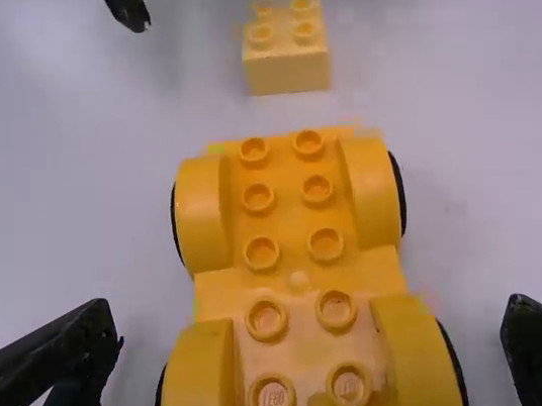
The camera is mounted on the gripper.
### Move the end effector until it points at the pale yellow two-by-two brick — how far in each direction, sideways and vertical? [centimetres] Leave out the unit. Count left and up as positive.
[+0.8, +4.7]

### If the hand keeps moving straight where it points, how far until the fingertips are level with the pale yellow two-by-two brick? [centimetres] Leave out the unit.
8.0

